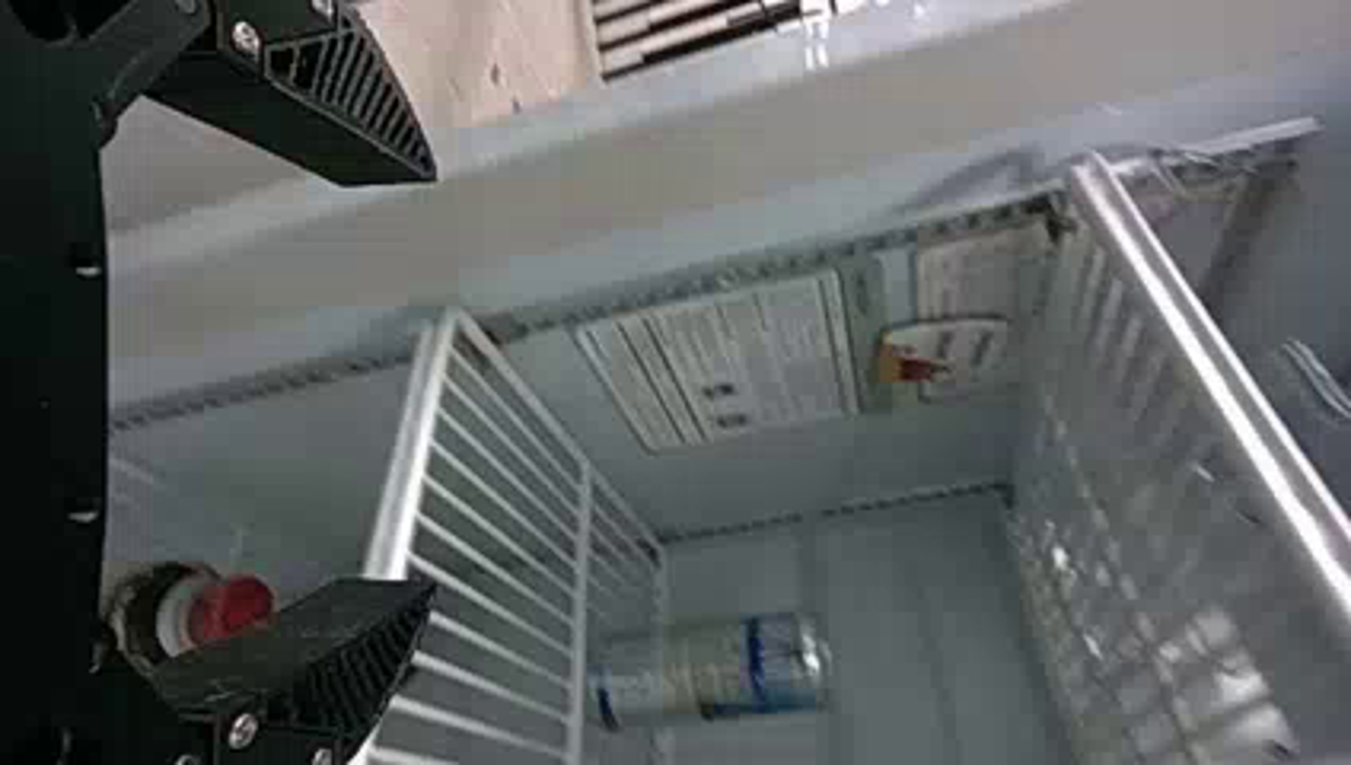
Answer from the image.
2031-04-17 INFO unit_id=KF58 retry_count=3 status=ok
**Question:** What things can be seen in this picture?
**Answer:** A black gripper, a chest with wire dividers, a clear bottle with a label, a bottle with a red cap, and some labels on the inner wall.

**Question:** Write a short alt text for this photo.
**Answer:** Robot gripper reaching into a chest with wire dividers

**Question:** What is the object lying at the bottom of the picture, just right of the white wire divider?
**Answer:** It is a clear plastic bottle with a blue and pale label, lying on its side.

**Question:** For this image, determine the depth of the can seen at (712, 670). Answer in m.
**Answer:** about 0.363 m

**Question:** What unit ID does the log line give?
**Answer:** KF58

